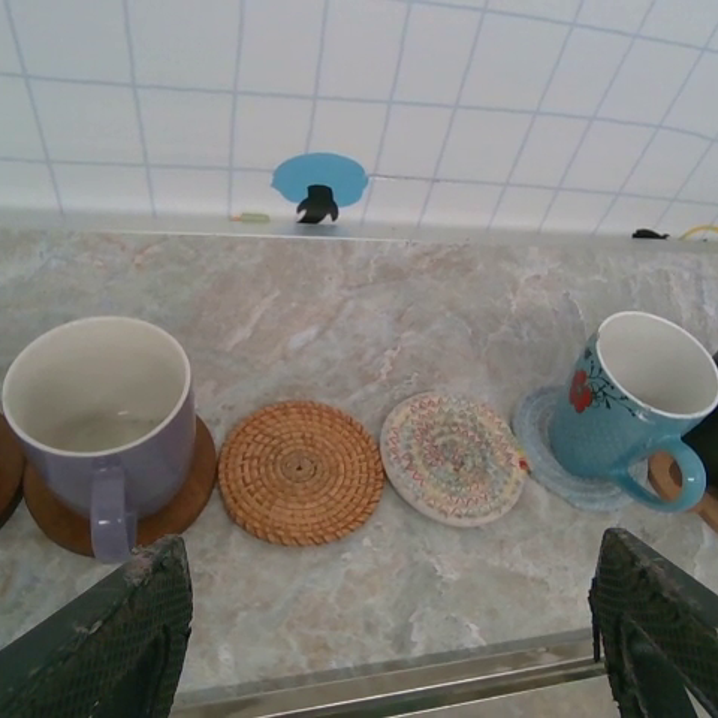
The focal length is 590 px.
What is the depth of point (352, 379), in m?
0.445
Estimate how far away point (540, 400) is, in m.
0.458
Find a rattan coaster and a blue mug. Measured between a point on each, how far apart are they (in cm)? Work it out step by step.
Rattan coaster: pixel (301, 467), depth: about 38.3 cm
Blue mug: pixel (646, 382), depth: about 40.2 cm
Difference across the image: about 24.1 cm
Depth difference = 40.2 - 38.3 = 1.9 cm
Distance = sqrt(difference across the image^2 + depth difference^2) = sqrt(24.1^2 + 1.9^2) = 24.2 cm
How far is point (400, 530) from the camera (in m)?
0.373
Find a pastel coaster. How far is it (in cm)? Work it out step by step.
Pixel: (453, 462)
Opposite edges: (420, 395), (484, 523)
Apparent size = sqrt((484 - 420)^2 + (523 - 395)^2) = 143 px
Actual size: about 10.5 cm
Depth = focal length * actual size / apparent size = 590 * 10.5 / 143 = 43.3 cm
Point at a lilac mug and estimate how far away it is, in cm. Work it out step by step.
Pixel: (97, 397)
Opposite edges: (53, 329), (170, 497)
Apparent size = sqrt((170 - 53)^2 + (497 - 329)^2) = 205 px
Actual size: about 10.9 cm
Depth = focal length * actual size / apparent size = 590 * 10.9 / 205 = 31.4 cm
